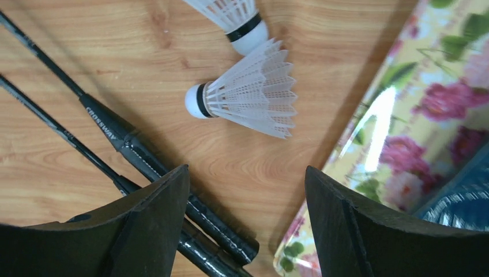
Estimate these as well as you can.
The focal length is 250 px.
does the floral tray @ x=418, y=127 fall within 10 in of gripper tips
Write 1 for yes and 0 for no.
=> 1
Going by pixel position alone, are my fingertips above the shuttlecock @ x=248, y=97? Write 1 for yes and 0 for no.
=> 0
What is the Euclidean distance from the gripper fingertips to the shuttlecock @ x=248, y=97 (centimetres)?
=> 4.5 cm
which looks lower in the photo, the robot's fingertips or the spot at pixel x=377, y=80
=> the robot's fingertips
